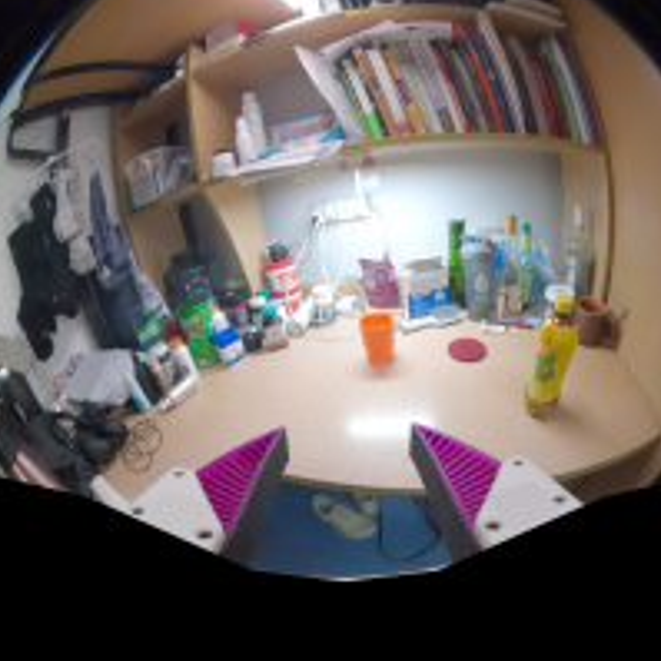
Which has the lower depth value, pixel (347, 210) or the shelf near (373, 141)?
A: the shelf near (373, 141)
B: pixel (347, 210)
A
Which has the lower depth value, the small red coaster near (466, 350) or the box near (420, 283)?
A: the box
B: the small red coaster
B
Which has the lower depth value, the yellow bottle near (553, 360) or the orange cup near (380, 337)?
A: the orange cup
B: the yellow bottle
B
Which has the lower depth value, pixel (403, 533) or pixel (287, 347)?
A: pixel (287, 347)
B: pixel (403, 533)
A
